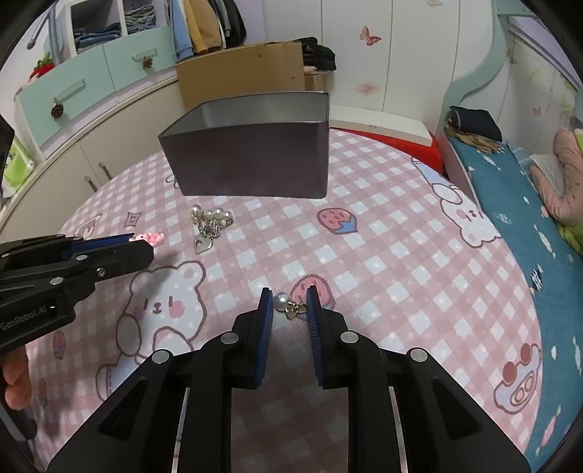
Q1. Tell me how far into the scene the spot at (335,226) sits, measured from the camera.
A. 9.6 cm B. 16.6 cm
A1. B

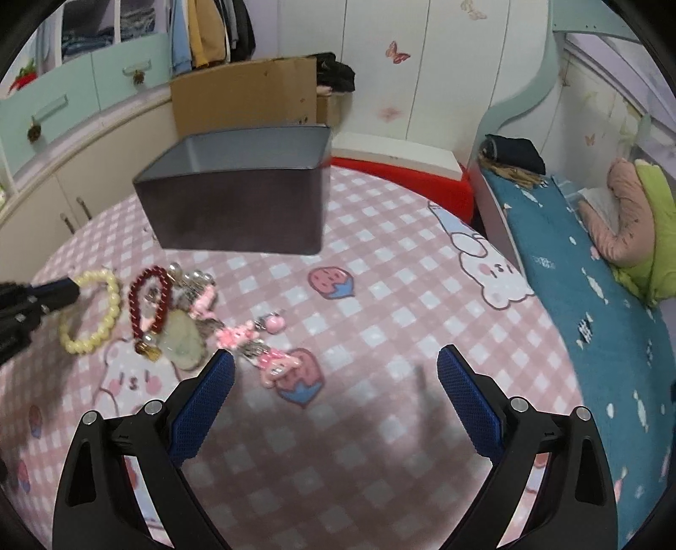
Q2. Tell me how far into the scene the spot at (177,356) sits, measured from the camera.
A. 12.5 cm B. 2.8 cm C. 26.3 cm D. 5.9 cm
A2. A

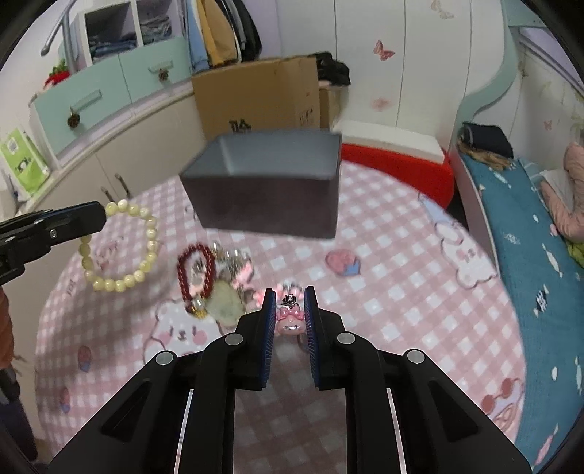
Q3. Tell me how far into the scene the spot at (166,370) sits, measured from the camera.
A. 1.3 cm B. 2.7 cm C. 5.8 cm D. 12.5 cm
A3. C

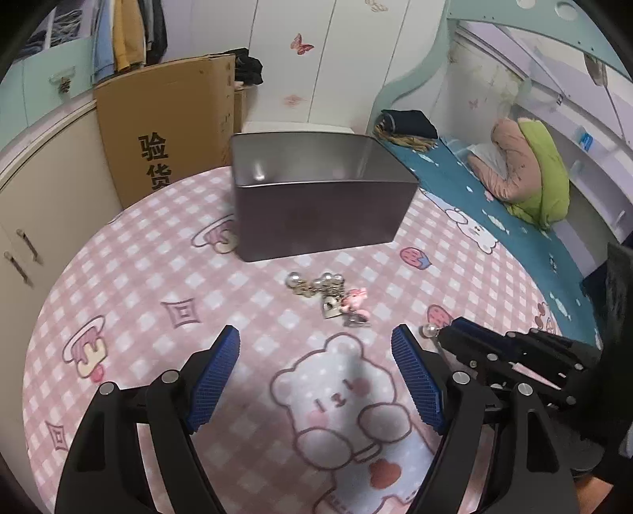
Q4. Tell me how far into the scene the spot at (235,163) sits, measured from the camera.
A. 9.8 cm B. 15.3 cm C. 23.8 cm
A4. B

